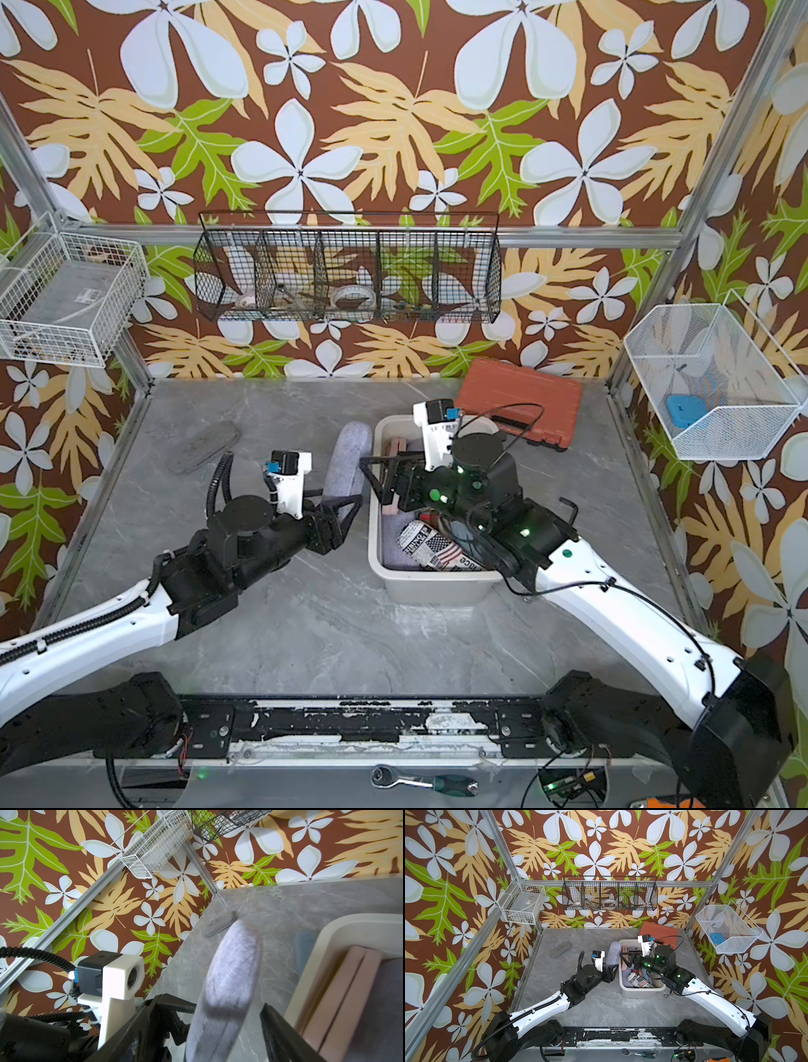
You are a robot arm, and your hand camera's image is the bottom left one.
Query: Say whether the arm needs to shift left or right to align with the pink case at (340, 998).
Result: Right
